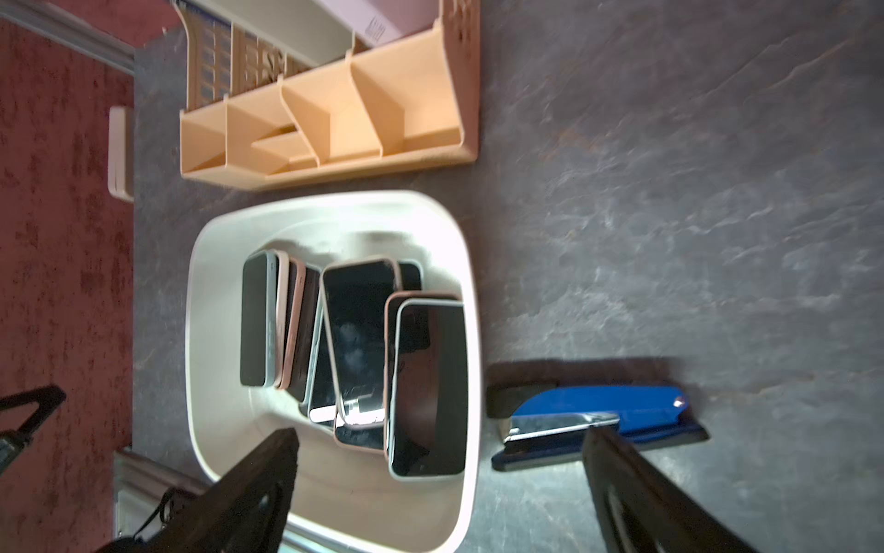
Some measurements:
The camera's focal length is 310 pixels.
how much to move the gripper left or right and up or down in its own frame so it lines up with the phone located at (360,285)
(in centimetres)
left 8.0 centimetres / down 6.6 centimetres
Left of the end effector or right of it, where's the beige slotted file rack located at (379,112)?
left
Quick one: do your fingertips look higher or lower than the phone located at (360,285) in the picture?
lower
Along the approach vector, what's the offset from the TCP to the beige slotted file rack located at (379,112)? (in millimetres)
about 259 millimetres
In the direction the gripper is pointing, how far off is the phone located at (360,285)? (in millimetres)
about 215 millimetres
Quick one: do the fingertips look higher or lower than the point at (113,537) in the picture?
higher
